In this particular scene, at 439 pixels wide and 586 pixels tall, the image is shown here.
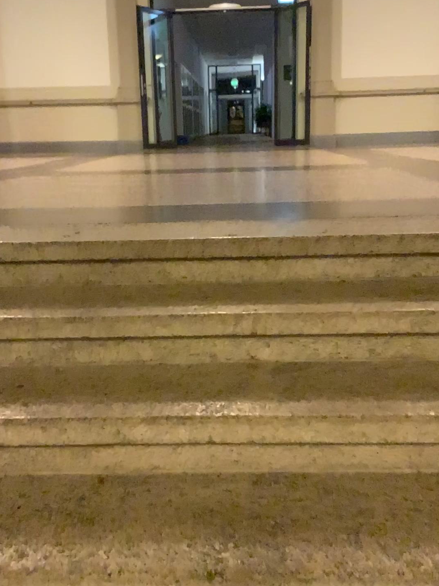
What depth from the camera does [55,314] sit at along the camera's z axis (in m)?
1.84

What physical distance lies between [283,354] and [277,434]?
0.33 metres

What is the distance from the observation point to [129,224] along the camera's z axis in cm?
225

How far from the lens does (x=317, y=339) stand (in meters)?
1.83

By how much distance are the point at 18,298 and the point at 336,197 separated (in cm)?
162

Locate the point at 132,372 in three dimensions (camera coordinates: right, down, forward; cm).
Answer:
(-24, 22, 180)

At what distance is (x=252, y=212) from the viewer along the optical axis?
248 cm

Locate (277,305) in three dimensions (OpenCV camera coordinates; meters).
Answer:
(0.16, 0.03, 1.84)

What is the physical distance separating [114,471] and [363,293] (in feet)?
2.98

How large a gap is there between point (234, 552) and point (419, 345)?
0.82 metres

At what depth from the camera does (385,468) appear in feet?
5.07

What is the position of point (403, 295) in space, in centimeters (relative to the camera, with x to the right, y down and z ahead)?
(55, 1, 196)

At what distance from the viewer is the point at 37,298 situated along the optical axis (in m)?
2.05

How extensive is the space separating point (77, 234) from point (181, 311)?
1.86ft

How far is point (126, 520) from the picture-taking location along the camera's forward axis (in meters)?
1.38

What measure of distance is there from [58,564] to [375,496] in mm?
678

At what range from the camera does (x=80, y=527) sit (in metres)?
1.36

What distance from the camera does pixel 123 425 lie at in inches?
60.8
